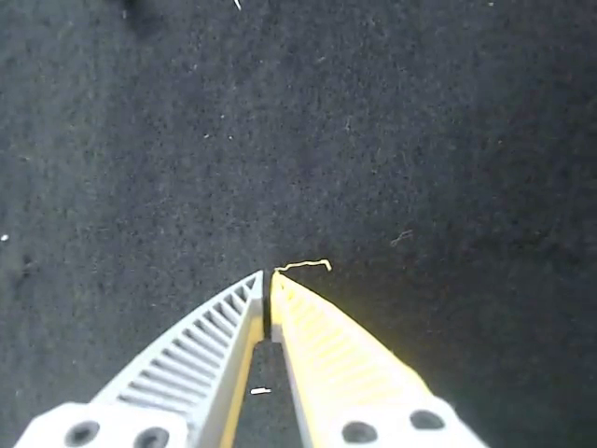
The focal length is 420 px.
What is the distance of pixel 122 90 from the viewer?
0.147m

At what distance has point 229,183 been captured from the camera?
0.460ft

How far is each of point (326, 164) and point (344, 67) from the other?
0.032 m

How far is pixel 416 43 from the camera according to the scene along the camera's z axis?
0.135m

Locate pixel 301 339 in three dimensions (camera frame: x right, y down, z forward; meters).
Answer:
(0.003, 0.029, 0.101)

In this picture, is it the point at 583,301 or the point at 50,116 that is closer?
the point at 583,301

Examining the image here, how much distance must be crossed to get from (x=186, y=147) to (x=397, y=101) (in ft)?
0.232

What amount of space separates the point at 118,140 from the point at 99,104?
15 mm

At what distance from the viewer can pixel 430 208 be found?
0.132 meters

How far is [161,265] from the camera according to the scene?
0.141m

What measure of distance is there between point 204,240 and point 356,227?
50mm

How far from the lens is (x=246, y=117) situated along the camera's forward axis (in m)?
0.141

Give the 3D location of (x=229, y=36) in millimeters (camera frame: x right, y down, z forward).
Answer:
(-20, -61, 143)

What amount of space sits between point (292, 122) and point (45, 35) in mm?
96

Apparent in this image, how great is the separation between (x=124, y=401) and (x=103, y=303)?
0.227ft

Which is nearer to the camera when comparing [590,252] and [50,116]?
[590,252]

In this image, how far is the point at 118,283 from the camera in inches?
5.62

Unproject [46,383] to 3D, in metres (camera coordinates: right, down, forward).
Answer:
(-0.082, 0.056, 0.144)

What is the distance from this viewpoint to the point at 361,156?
135 millimetres

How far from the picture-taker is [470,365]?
127 millimetres
